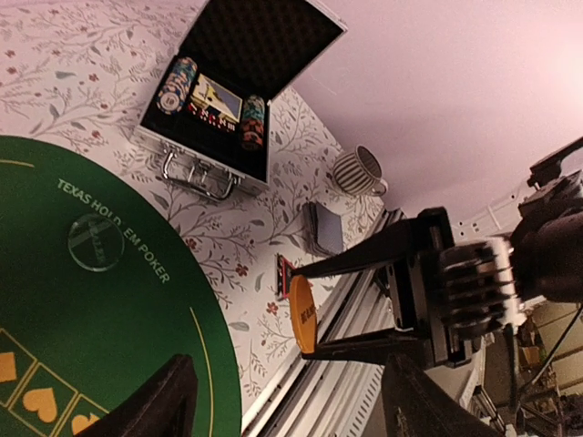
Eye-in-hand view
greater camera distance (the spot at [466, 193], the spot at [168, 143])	The spot at [466, 193].
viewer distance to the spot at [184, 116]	426 mm.
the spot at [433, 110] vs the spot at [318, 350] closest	The spot at [318, 350].
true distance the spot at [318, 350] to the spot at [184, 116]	377 mm.
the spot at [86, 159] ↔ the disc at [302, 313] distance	299 mm.
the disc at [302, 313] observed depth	179 mm.
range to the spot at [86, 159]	304 mm.
